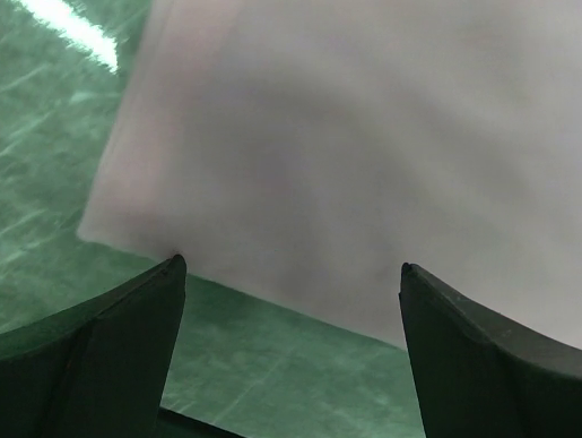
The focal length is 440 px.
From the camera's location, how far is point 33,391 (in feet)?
0.23

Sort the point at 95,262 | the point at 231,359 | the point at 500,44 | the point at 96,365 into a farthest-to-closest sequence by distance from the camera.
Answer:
the point at 231,359 → the point at 95,262 → the point at 500,44 → the point at 96,365

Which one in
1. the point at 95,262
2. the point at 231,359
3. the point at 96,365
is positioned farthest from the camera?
the point at 231,359

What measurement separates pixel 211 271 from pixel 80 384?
0.285 ft

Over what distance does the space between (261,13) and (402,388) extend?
17.9 centimetres

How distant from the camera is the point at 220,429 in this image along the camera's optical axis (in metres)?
0.21

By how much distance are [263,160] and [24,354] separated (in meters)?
0.10

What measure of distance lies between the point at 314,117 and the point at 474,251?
8.9 centimetres

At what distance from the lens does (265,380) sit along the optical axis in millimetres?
202

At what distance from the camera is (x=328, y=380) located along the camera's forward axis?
20.7cm

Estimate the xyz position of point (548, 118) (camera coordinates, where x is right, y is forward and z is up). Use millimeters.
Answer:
(94, 157, 37)

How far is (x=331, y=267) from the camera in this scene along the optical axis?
176 mm

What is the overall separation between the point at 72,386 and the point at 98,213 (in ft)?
0.28

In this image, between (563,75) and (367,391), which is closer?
(563,75)

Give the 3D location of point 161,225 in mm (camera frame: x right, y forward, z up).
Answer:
(-46, 160, -2)

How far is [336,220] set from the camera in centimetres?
16.7

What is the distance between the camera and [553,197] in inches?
6.81

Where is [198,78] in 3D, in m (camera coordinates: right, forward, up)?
(-0.029, 0.138, 0.044)

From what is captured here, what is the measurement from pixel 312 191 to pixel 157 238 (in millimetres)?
58

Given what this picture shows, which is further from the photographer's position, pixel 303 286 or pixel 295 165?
pixel 303 286

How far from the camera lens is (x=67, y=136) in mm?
142

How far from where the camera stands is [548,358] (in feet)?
0.23

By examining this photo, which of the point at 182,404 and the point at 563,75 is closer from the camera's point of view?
the point at 563,75
